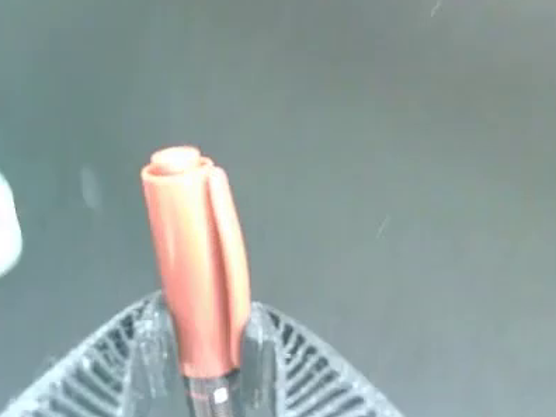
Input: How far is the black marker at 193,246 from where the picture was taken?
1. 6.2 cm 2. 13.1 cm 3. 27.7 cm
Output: 2
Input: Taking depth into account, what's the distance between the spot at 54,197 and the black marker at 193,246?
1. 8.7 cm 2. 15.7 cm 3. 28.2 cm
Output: 2
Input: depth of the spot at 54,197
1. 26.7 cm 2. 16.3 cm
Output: 1
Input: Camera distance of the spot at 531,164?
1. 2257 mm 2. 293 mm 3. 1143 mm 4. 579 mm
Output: 2
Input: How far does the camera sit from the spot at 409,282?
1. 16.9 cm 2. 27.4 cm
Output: 2
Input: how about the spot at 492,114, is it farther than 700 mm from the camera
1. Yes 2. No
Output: 2
